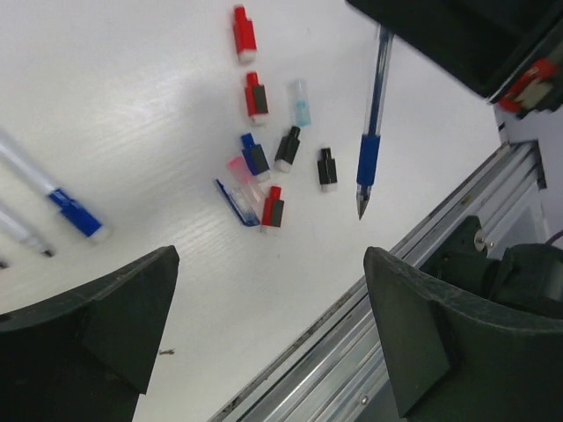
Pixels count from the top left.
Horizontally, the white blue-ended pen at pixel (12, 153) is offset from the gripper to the left.
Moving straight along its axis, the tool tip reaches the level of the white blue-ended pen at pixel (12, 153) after seven centimetres.
